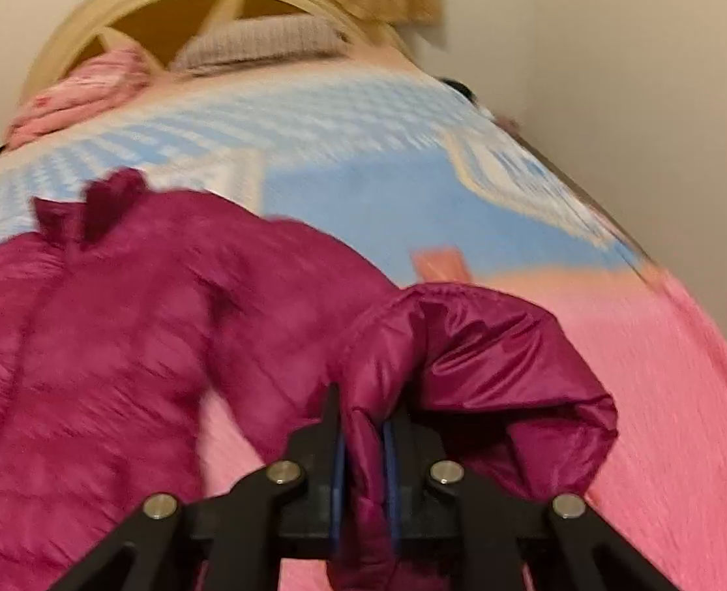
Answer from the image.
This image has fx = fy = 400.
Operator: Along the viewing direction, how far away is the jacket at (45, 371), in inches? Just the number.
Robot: 10.0
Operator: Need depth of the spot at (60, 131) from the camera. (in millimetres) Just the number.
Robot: 965
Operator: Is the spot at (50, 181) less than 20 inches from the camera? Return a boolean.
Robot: false
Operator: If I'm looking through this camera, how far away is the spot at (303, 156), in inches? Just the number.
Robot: 21.9
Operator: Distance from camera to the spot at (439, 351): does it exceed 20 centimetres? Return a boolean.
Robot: false
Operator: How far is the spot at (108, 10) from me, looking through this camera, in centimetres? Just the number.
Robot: 108.2
